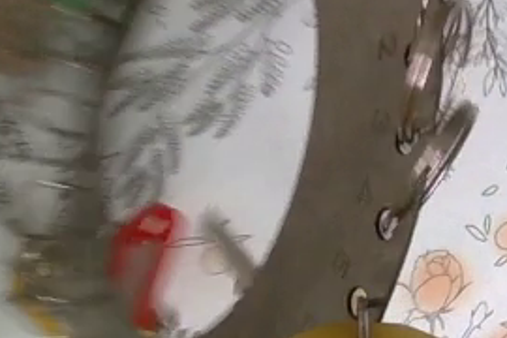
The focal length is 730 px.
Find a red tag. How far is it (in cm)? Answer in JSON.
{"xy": [141, 245], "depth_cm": 20.9}
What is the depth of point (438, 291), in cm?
22.0
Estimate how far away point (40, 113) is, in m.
0.21
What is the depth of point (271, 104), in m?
0.21
